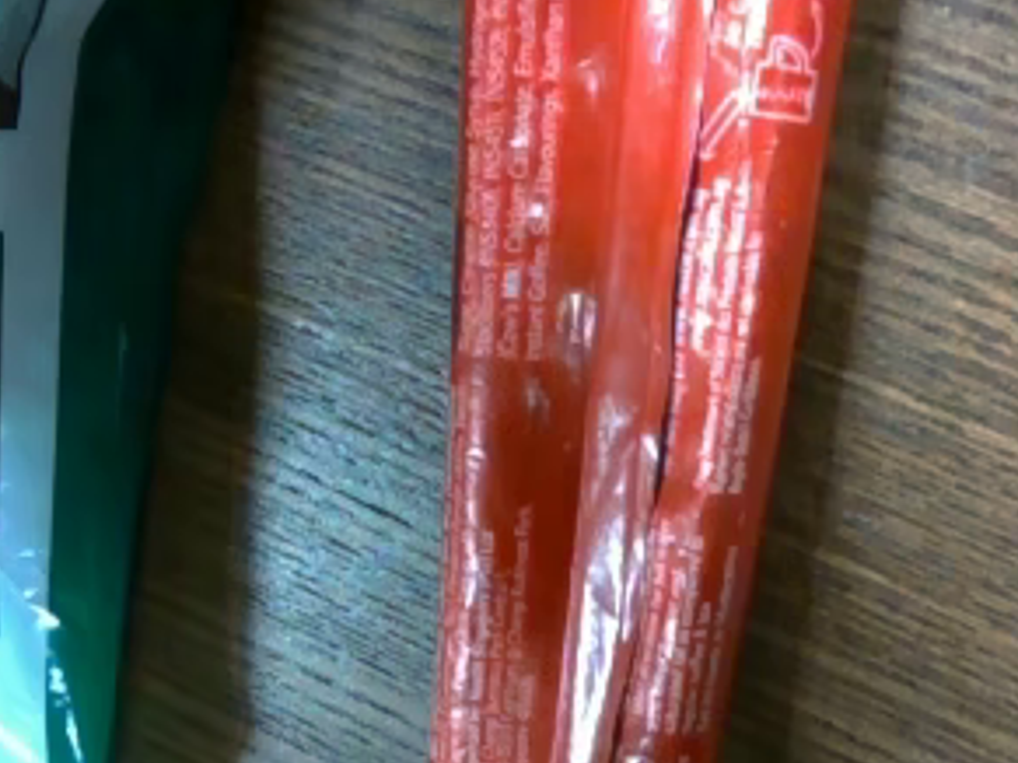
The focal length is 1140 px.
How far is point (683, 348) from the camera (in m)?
0.084
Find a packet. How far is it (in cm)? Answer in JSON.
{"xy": [655, 43], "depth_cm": 7.9}
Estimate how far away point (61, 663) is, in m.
0.110
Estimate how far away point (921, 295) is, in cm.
8.8
